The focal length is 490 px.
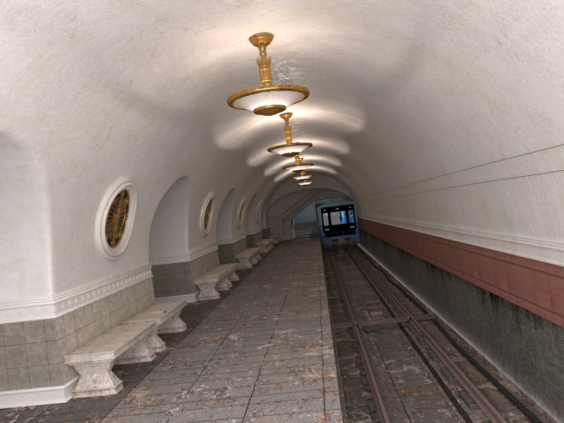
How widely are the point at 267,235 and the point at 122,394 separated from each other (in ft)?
78.7

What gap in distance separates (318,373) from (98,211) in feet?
11.9

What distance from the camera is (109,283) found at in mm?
7099

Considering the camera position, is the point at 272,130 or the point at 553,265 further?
the point at 272,130

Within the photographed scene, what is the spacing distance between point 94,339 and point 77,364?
0.75m

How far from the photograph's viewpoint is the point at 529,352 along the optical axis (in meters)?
6.45

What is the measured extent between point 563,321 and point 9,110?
227 inches

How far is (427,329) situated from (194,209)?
6054 millimetres

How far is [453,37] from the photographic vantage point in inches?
183

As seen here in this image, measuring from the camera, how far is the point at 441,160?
8188mm

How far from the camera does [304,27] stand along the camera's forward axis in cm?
568

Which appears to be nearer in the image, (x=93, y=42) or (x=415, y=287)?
(x=93, y=42)

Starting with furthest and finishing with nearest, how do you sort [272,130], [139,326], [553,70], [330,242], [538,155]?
[330,242]
[272,130]
[139,326]
[538,155]
[553,70]

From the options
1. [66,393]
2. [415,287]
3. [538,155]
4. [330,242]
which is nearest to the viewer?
[538,155]

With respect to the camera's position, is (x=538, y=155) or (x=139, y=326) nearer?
(x=538, y=155)

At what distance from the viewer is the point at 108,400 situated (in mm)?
5488

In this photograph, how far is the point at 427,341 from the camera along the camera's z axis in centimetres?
933

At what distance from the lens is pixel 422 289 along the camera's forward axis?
1311cm

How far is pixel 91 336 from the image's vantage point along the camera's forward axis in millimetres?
6427

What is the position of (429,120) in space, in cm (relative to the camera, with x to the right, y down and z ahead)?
(220, -136, 727)

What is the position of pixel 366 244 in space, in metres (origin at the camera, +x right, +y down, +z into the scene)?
(4.75, 1.87, 27.45)

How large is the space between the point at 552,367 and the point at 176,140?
250 inches

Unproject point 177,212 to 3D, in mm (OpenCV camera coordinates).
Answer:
(-2451, 19, 11468)
